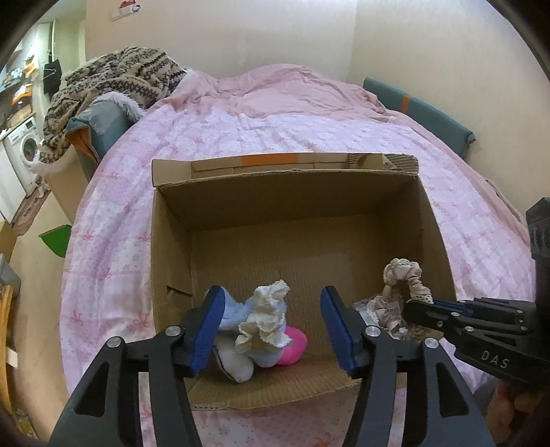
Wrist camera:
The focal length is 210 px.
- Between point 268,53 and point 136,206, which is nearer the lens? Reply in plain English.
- Point 136,206 is nearer.
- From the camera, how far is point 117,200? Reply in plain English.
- About 29.5cm.
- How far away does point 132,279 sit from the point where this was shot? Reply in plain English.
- 24.6cm, roughly.
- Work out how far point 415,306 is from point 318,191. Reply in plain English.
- ~14.7cm
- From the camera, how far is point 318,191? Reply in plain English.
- Looks like 21.5cm.
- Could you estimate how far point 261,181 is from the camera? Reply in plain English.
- Point 261,181 sits about 18.4cm away.
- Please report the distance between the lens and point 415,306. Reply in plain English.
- I'd say 13.6cm.
